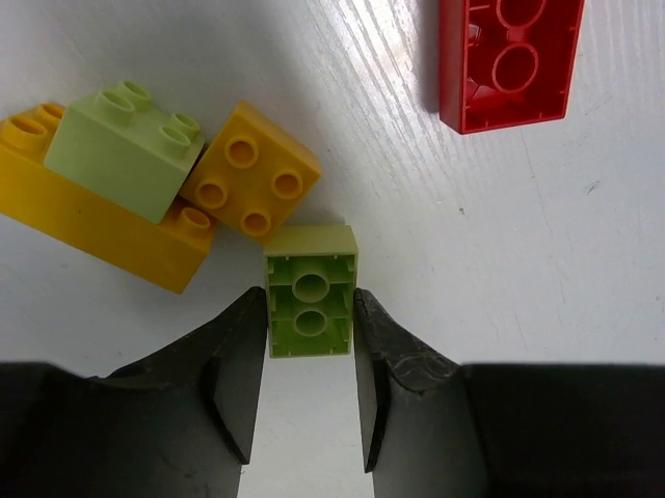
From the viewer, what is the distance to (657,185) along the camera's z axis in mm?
160

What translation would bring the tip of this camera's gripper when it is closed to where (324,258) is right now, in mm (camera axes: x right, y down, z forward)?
(5, -15, -8)

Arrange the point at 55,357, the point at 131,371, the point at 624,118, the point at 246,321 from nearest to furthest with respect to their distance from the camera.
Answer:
the point at 131,371 → the point at 246,321 → the point at 624,118 → the point at 55,357

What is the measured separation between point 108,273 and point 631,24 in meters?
0.200

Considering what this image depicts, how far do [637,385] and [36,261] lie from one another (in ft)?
0.584

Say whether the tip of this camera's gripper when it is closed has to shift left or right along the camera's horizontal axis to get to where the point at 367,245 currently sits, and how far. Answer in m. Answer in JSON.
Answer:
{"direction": "right", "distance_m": 0.022}

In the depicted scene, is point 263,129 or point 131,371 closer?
point 131,371

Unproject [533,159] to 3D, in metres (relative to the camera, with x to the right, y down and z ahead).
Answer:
(0.077, -0.035, 0.149)

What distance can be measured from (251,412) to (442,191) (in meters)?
0.101

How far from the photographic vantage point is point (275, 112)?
0.132 metres

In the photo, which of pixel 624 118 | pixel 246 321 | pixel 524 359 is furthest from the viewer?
pixel 524 359

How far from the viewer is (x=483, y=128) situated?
11.7cm

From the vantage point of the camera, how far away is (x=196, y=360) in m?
0.082

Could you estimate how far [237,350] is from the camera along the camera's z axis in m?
0.098

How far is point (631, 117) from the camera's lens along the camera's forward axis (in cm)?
14.5

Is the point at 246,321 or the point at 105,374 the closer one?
the point at 246,321

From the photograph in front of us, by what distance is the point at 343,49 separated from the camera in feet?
0.409

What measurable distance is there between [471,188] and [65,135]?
0.130 meters

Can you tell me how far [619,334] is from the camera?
20.2 centimetres

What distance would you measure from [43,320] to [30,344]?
16mm

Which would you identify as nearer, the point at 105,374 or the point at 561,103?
the point at 561,103

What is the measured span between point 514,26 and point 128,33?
0.353 feet

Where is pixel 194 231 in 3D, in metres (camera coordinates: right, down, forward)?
(-0.039, -0.006, 0.122)

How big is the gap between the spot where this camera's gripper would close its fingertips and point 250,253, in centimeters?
3.0

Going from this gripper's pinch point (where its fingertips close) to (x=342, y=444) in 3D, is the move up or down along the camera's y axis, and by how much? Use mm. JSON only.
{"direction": "down", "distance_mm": 90}

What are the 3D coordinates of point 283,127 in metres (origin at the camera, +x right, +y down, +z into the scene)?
(-0.014, -0.042, 0.135)

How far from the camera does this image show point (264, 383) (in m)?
0.194
